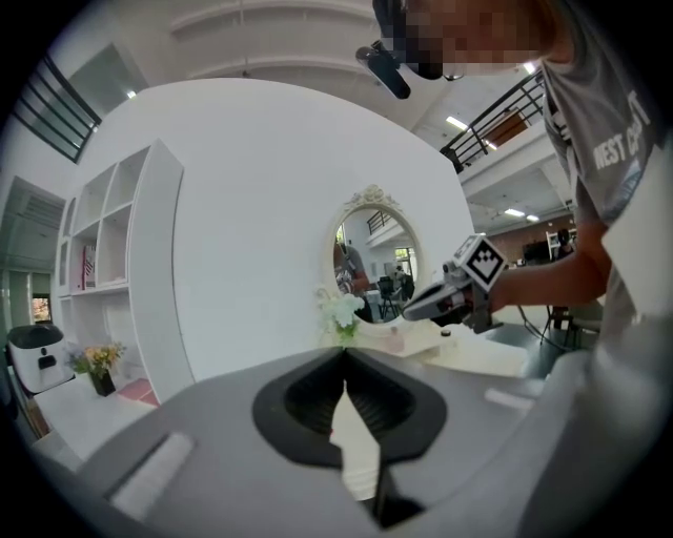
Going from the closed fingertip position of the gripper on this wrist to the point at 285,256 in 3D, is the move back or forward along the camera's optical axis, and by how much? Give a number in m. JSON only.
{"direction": "forward", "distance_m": 0.515}

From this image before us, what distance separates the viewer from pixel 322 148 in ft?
2.24

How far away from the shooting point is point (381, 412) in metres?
0.07

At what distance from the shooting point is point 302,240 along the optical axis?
2.109ft

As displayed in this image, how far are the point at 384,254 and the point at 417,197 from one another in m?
0.43

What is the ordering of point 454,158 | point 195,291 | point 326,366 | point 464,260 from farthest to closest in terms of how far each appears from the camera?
point 454,158, point 195,291, point 464,260, point 326,366

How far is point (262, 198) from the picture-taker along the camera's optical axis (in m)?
0.61

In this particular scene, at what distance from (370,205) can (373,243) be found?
18.4cm

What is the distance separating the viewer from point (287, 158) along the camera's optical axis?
0.64 metres

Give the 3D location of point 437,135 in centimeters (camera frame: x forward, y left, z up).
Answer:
(293.4, -243.5, 349.1)

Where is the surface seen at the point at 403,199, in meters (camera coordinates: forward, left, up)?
(0.788, -0.330, 0.394)

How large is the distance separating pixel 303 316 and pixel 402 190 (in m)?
0.82

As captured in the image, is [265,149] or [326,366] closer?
[326,366]

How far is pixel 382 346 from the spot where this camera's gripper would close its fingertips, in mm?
623

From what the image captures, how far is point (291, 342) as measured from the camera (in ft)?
2.02

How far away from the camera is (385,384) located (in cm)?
6.9

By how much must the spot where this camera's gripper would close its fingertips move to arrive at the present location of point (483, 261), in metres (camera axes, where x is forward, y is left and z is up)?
(0.078, -0.198, 0.069)

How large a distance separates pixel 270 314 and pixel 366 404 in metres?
0.61

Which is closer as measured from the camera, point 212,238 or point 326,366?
point 326,366

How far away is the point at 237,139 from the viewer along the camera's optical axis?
0.58m

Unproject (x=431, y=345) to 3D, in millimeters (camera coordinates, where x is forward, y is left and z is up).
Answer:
(636, -409, -338)

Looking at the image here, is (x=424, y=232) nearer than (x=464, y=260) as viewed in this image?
No

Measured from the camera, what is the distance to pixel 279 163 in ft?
2.06

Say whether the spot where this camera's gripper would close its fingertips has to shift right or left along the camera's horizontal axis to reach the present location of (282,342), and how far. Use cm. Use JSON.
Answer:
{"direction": "left", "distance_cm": 25.7}

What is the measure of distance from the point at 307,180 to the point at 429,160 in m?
0.92

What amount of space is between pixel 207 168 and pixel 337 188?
2.126 feet

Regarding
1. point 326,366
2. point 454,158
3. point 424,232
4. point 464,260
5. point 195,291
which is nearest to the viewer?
point 326,366
